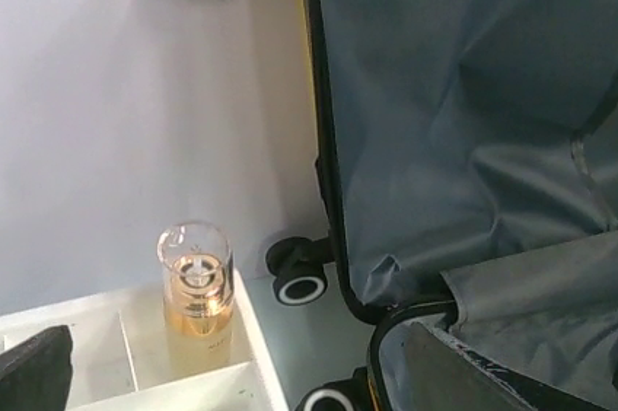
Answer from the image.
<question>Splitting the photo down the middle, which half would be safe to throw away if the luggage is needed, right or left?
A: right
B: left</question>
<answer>B</answer>
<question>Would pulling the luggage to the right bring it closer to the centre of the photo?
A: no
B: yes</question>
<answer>A</answer>
